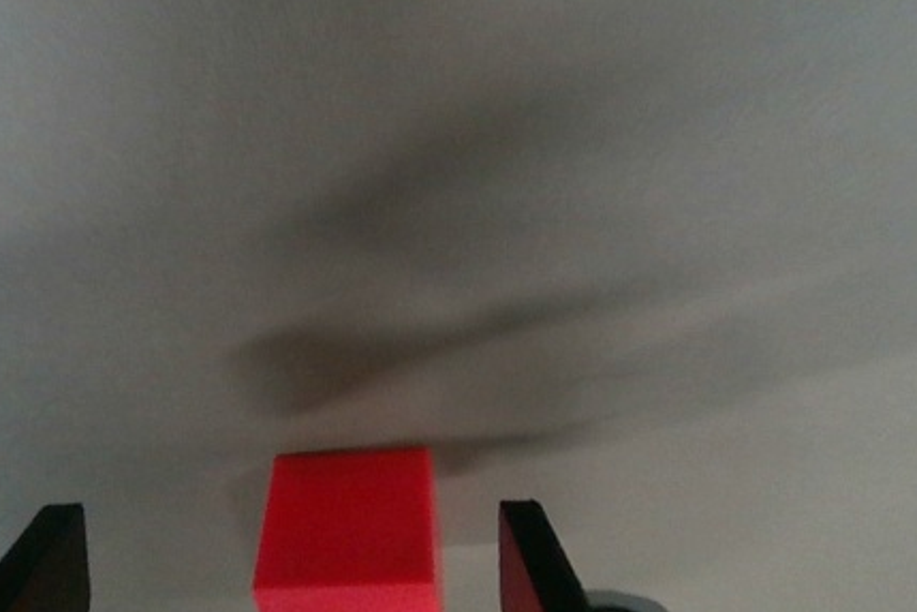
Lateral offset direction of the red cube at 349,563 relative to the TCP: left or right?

I'm going with right.

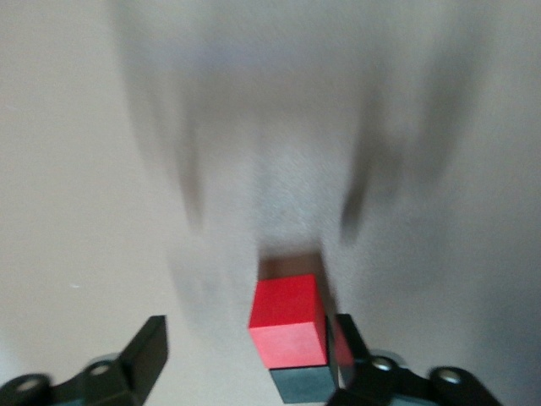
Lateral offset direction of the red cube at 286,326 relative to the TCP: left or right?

I'm going with right.

